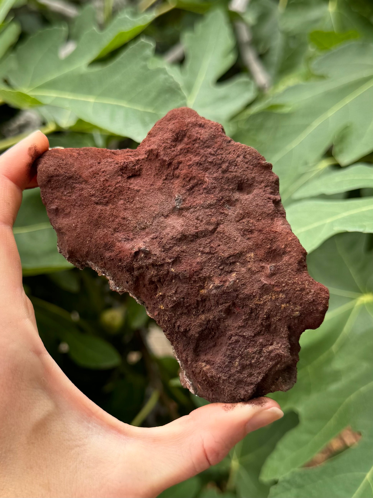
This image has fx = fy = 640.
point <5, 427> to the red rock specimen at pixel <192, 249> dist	9.4 cm
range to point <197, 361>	24.9 cm
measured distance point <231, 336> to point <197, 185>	6.1 cm
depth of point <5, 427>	22.8 cm
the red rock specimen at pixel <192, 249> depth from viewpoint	24.8 cm
